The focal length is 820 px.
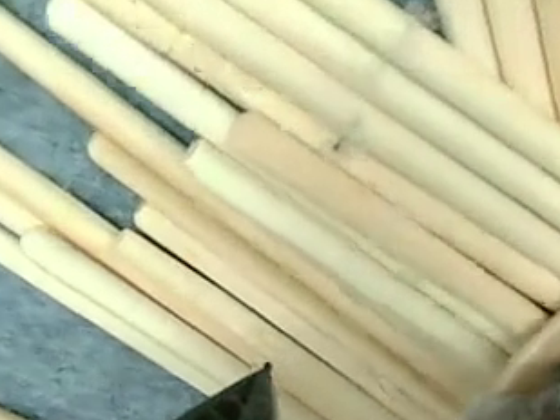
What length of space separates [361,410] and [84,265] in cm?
5.6

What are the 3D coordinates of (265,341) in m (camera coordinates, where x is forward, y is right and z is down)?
(0.140, -0.003, 0.023)

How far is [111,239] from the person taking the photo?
0.131 meters

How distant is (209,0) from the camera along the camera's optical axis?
0.341 feet

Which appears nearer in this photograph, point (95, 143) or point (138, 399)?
point (95, 143)

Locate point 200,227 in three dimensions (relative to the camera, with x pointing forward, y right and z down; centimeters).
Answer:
(12.6, -1.2, 0.3)

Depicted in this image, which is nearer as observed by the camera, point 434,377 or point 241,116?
point 241,116

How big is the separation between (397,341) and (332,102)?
1.86 inches

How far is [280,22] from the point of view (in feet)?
0.335

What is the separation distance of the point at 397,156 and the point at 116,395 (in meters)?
0.081

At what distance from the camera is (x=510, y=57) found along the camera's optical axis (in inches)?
4.04

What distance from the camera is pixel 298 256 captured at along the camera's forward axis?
127mm

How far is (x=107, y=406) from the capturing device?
163mm

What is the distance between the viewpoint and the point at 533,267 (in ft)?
0.401

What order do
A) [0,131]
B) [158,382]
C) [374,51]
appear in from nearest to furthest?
[374,51], [0,131], [158,382]

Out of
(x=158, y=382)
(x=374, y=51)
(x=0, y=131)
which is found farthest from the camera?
(x=158, y=382)

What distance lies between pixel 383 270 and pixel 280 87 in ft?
0.114

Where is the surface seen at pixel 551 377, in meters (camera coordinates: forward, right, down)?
(0.127, 0.043, 0.027)

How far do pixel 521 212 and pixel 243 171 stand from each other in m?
0.040

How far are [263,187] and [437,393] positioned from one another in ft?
0.171

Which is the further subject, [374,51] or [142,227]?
[142,227]

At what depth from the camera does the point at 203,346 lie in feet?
0.466

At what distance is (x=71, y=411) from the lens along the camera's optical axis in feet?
0.544
